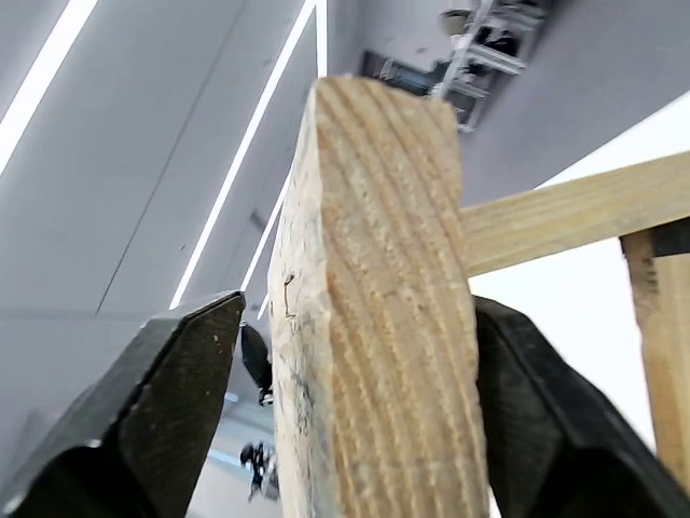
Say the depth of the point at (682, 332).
10.5 cm
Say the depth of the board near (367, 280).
6.4 cm
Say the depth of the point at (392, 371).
6.2 cm
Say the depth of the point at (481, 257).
9.4 cm
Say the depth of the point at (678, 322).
10.5 cm
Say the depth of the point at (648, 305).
11.0 cm
